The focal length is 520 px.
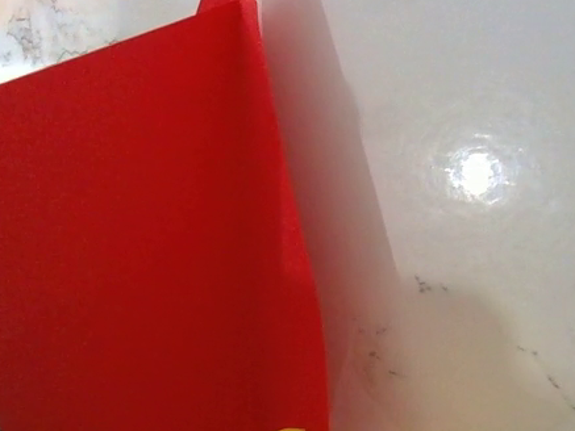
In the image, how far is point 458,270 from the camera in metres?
0.082

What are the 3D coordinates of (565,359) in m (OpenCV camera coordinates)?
(0.040, 0.020, 0.070)

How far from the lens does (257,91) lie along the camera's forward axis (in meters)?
0.107

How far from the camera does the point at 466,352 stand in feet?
0.269

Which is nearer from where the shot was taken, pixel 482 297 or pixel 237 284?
pixel 482 297

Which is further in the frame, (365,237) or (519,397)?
(365,237)

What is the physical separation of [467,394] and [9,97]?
9.6cm

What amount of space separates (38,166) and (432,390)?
0.082 meters

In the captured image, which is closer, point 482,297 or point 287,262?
point 482,297

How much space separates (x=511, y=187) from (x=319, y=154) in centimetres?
4.1

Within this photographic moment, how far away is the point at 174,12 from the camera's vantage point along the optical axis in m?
0.143

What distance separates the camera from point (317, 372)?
101 millimetres

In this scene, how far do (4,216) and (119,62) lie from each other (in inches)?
1.41

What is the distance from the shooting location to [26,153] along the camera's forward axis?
0.098 meters

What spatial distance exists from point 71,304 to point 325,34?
0.234 feet

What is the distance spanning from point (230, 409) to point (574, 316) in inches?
2.92

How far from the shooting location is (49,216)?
3.94 inches

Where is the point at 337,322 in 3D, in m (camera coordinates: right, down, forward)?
(0.010, 0.022, 0.105)

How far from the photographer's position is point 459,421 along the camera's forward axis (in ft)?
0.276

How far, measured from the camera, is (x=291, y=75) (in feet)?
0.358

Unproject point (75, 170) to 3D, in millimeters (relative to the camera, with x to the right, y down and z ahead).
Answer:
(-40, -8, 101)
